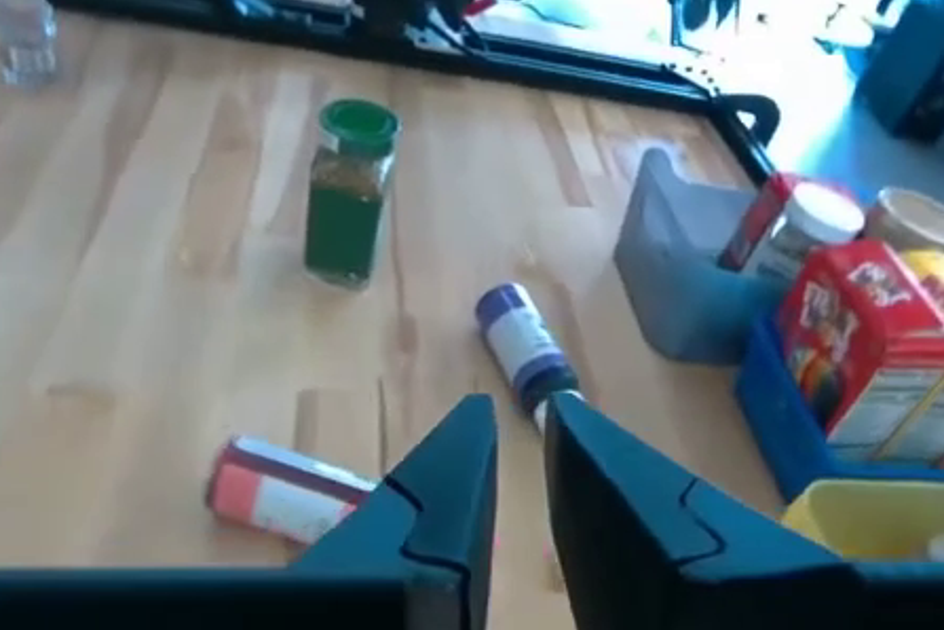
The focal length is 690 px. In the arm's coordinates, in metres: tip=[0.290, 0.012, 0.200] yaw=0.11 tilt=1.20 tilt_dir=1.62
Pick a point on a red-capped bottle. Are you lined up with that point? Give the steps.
Red-capped bottle: at (292, 491)
Spot straight below the gripper: below the picture
Gap right in the picture: about -0.058 m
Gap up in the picture: about 0.098 m
Picture right, in the arm's axes = (cos(yaw), sin(yaw)) = (cos(0.11), sin(0.11)) = (0.994, 0.110)
Picture up, in the arm's axes = (-sin(yaw), cos(yaw)) = (-0.110, 0.994)
Move = gap right * picture right + gap up * picture up = -0.058 * (0.994, 0.110) + 0.098 * (-0.110, 0.994) = (-0.068, 0.091) m
New position = tip + move = (0.290, 0.012) + (-0.068, 0.091) = (0.222, 0.103) m
Length of the move = sqrt((-0.068)^2 + 0.091^2) = 0.114 m
Lined up (within 0.02 m)? 0.114 >= 0.02, so no
